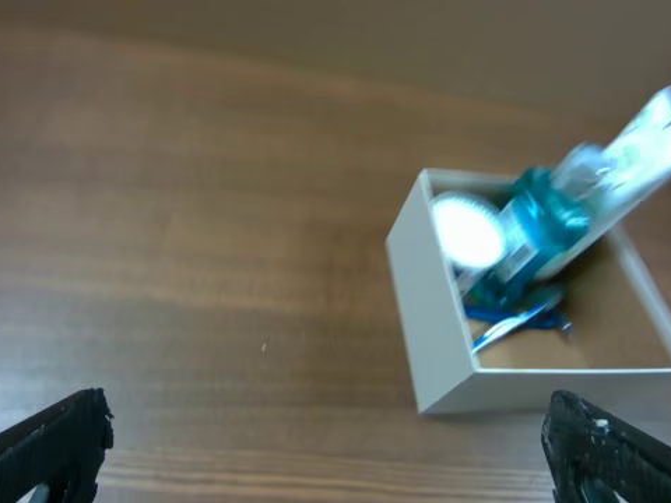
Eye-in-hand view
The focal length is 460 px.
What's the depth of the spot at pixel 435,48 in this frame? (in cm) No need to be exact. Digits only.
61

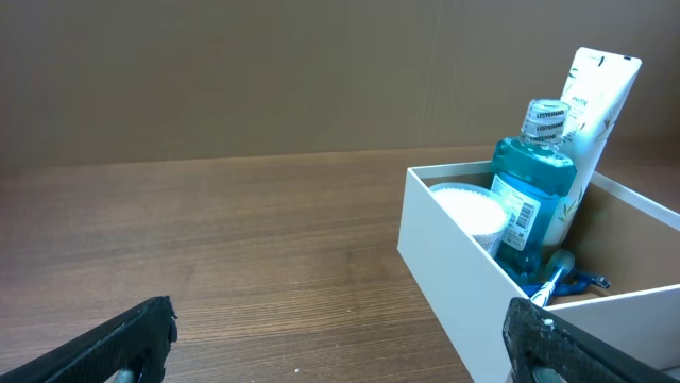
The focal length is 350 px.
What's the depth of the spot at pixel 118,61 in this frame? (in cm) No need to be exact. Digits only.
50

